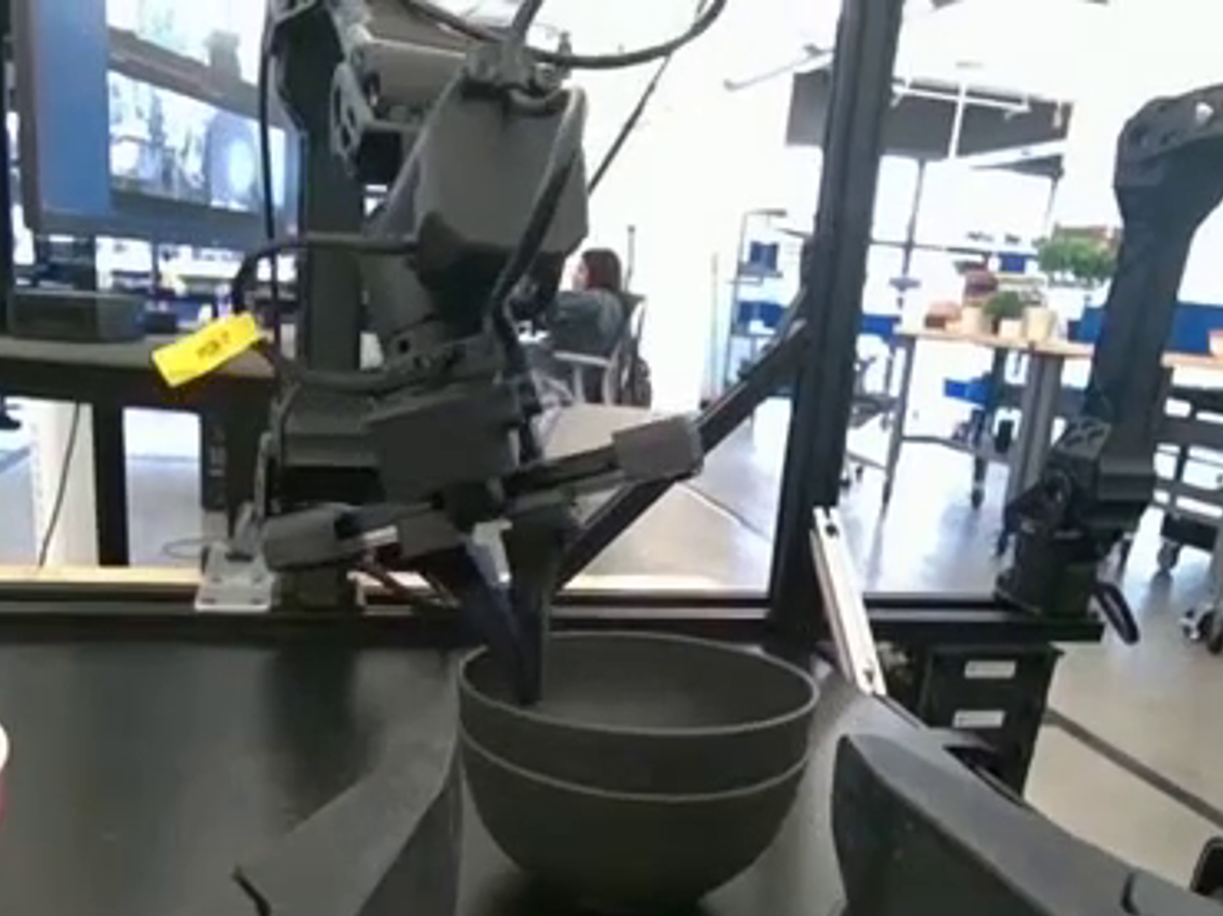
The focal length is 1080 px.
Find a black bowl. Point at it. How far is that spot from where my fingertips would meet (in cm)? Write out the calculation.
Where the fingertips would meet: at (653, 794), depth ≈ 11.0 cm
Black bowl: at (629, 854), depth ≈ 40.1 cm
Forward = object depth - fingertip depth = 40.1 - 11.0 = 29.1 cm
Right of the fingertips ≈ 1.8 cm
Down from the fingertips ≈ 7.3 cm
Total distance = √(forward² + right² + down²) = √(29.1² + 1.8² + 7.3²) = 30.1 cm
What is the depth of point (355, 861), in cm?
7.6
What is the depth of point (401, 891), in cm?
8.0
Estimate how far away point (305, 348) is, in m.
0.695
